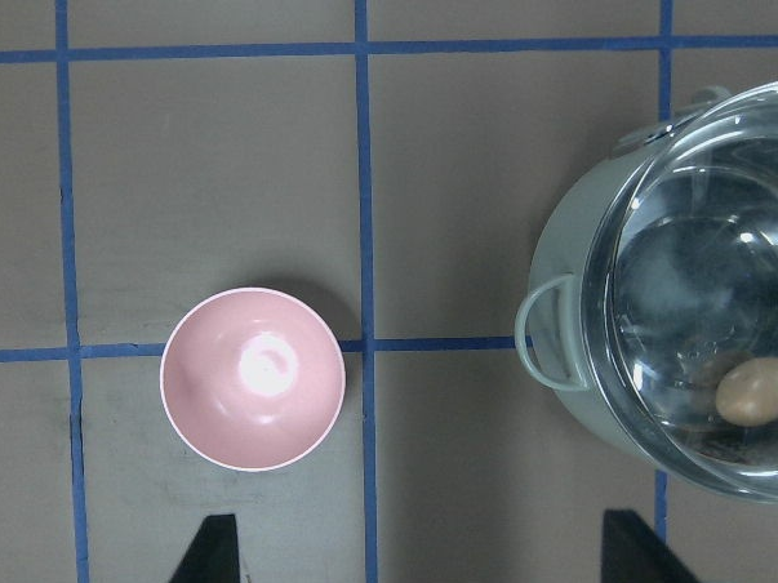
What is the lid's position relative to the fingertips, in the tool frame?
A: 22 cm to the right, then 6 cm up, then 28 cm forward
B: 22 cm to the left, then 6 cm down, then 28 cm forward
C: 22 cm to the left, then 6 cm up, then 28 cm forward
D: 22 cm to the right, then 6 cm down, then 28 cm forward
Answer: A: 22 cm to the right, then 6 cm up, then 28 cm forward
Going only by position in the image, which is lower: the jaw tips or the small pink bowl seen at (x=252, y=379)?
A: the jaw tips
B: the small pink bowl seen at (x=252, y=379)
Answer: A: the jaw tips
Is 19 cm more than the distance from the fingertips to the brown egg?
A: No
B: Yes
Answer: A: No
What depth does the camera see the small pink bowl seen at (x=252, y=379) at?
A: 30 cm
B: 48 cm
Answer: B: 48 cm
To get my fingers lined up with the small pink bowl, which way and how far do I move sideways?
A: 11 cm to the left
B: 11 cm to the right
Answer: A: 11 cm to the left
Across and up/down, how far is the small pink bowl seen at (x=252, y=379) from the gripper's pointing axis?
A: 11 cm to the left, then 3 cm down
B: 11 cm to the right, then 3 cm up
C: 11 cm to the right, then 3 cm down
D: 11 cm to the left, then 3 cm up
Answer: A: 11 cm to the left, then 3 cm down
